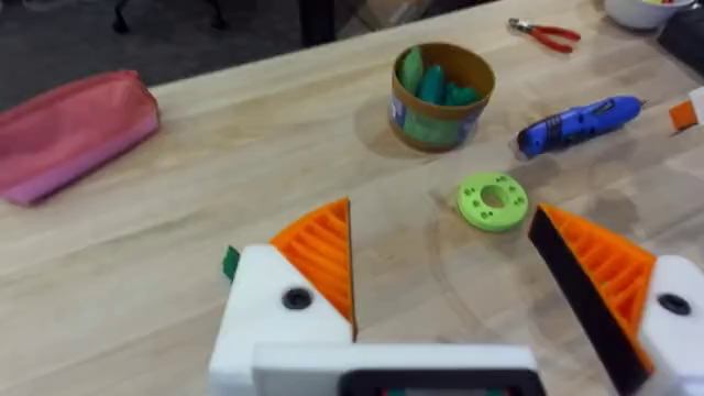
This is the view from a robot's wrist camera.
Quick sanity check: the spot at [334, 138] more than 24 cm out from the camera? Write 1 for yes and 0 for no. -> 1
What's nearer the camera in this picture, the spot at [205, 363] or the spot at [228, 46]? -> spot at [205, 363]
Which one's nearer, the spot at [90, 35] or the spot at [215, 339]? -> spot at [215, 339]
